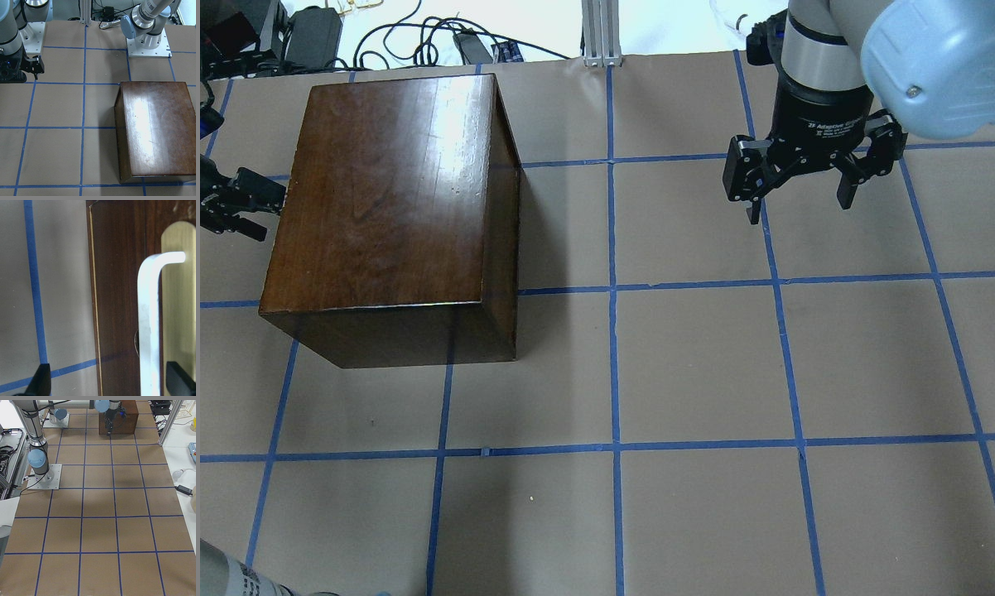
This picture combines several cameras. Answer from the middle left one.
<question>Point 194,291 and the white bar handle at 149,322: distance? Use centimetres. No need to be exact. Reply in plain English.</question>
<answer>Around 4 cm.</answer>
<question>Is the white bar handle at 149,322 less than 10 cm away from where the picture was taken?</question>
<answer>no</answer>
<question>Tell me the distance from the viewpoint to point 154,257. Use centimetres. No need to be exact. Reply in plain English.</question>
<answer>Roughly 13 cm from the viewpoint.</answer>
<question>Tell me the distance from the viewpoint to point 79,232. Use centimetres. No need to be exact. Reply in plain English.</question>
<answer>Roughly 26 cm.</answer>
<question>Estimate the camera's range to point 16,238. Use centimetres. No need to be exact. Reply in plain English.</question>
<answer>That's 23 cm.</answer>
